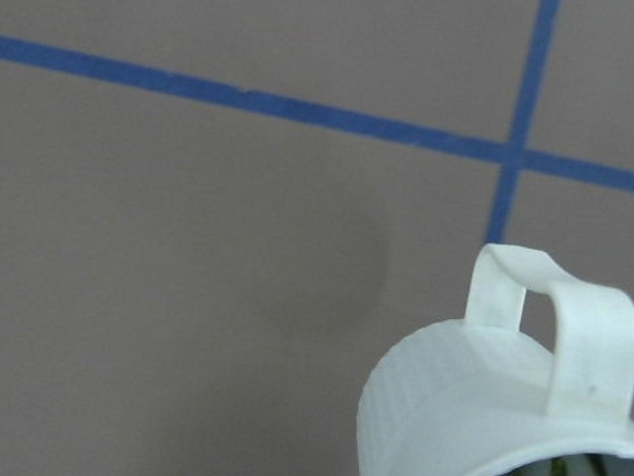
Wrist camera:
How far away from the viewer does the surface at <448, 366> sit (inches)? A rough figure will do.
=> 7
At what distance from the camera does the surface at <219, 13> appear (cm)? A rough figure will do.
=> 28
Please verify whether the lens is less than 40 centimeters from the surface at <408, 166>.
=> yes
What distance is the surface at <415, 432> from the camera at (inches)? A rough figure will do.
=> 6
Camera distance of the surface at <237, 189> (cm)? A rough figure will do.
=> 29
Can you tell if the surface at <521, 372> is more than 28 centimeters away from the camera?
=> no
